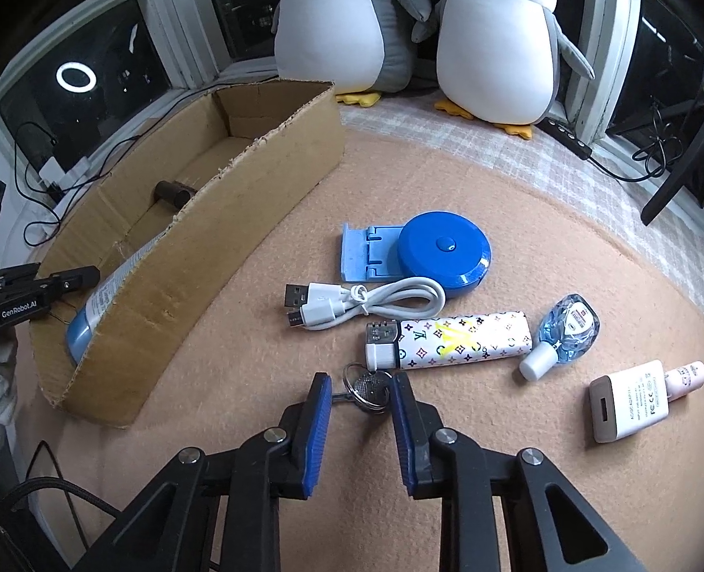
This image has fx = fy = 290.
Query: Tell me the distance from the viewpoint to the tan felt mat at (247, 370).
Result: Approx. 5.5 inches
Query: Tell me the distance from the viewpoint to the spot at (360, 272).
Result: Approx. 6.2 inches
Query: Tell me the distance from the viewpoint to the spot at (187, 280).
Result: Approx. 5.2 inches
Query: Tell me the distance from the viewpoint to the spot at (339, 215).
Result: Approx. 7.2 inches
